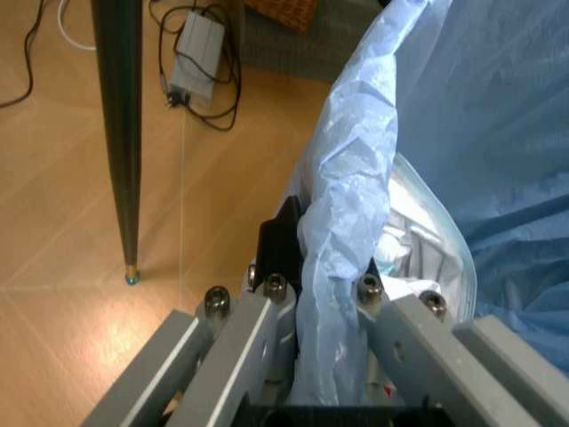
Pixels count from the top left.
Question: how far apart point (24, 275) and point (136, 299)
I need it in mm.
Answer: 252 millimetres.

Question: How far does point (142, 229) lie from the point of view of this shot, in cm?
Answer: 79.7 centimetres.

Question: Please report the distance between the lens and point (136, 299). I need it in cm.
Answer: 74.3 centimetres.

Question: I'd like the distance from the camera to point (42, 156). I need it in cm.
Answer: 76.3 centimetres.

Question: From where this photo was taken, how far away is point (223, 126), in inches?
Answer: 38.1 inches.

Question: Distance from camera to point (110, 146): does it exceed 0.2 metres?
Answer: Yes.

